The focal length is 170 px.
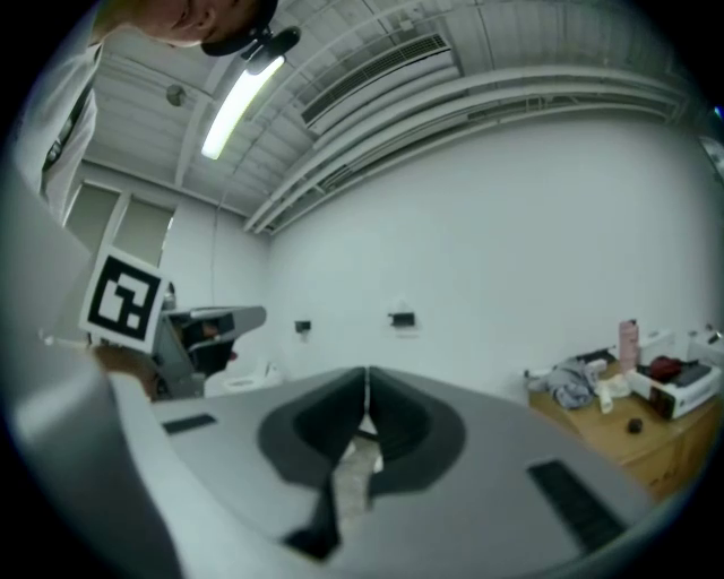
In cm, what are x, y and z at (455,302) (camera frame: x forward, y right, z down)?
(103.7, 58.8, 11.8)

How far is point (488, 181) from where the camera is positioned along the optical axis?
99.7 centimetres

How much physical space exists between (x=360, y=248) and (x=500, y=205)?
3.915ft

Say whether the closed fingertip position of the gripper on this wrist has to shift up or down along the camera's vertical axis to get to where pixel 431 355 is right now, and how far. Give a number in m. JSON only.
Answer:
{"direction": "down", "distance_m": 0.430}

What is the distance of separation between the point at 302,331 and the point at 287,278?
0.809 meters

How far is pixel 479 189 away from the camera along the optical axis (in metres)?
1.033

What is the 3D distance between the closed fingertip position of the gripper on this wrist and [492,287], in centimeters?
113.9

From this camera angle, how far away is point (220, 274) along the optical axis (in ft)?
6.687

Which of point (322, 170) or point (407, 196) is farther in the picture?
point (322, 170)

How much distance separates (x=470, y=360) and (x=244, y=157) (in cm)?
300.2

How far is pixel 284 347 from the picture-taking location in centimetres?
204.5

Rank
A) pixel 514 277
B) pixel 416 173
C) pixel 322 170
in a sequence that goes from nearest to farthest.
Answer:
pixel 514 277 < pixel 416 173 < pixel 322 170

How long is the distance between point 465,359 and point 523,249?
788mm

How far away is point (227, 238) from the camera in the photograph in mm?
2227

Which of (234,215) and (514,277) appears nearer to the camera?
(514,277)

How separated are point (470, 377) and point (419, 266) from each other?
0.832 meters

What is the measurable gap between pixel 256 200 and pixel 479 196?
3.045 meters

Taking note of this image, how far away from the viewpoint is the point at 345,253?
5.480 feet

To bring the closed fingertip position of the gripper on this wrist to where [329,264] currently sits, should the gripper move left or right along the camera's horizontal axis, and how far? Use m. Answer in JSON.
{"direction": "left", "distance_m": 0.375}

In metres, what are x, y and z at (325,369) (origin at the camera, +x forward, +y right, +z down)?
(1.578, -0.405, 0.850)

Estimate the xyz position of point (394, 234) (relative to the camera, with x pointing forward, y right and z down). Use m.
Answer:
(1.389, 0.240, -0.422)

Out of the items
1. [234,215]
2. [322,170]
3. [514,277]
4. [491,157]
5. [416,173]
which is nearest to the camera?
[514,277]

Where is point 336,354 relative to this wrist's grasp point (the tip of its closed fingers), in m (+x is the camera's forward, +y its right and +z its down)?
(1.420, -0.268, 0.608)

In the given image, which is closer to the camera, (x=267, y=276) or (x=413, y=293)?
(x=413, y=293)

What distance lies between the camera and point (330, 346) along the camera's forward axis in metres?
1.582

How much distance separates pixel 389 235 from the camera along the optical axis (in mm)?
1410

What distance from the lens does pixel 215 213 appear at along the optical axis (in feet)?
6.870
